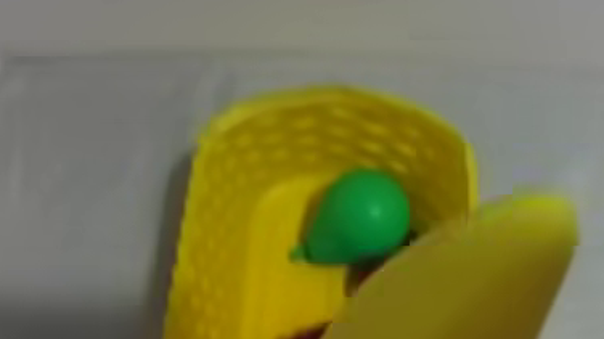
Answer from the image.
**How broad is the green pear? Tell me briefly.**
Something like 0.077 metres.

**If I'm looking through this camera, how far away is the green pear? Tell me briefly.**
0.461 metres.

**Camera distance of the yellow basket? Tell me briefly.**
Maybe 0.459 metres.

